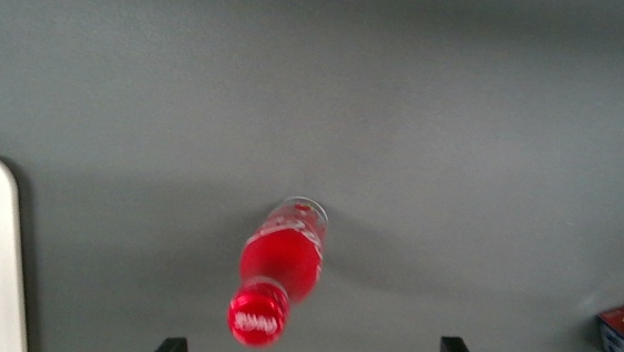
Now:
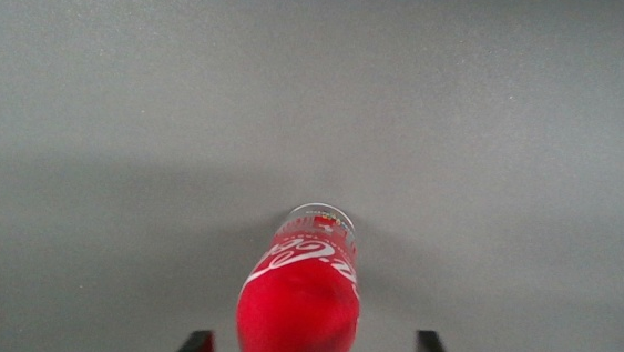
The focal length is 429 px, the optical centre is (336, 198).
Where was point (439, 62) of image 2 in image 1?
[384, 91]
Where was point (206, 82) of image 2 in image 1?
[215, 108]
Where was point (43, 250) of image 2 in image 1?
[96, 232]
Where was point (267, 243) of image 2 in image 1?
[261, 225]
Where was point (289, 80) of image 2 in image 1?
[276, 105]
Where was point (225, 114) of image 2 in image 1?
[229, 131]
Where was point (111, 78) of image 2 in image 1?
[146, 106]
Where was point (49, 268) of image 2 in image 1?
[100, 246]
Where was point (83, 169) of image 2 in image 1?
[126, 172]
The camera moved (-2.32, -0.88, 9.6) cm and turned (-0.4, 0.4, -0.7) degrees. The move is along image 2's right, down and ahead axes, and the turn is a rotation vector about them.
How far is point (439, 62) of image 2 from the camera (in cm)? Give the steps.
In image 1: (384, 91)
Lens distortion: small
With the camera's turn undone = (384, 91) rotated by (0.4, -0.4, 0.7) degrees = (382, 88)
Parallax in x = 382 - 439 = -57 px
Pixels from centre = 382 - 336 = 46 px
Depth = (focal length · move right - pixels from centre · move ahead) / parallax = (429 · (-2.32) - 46 · 9.6) / (-57) = (-995.28 - 441.6) / (-57) = -1436.88 / (-57) = 25.2 cm
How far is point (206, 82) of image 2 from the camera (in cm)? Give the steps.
In image 1: (215, 108)
Lens distortion: small
With the camera's turn undone = (215, 108) rotated by (0.4, -0.4, 0.7) degrees = (213, 103)
Parallax in y = 103 - 82 = 21 px
Pixels from centre = 103 - 198 = -95 px
Depth = (focal length · move down - pixels from centre · move ahead) / parallax = (429 · (-0.88) - (-95) · 9.6) / 21 = (-377.52 - (-912)) / 21 = 534.48 / 21 = 25.5 cm
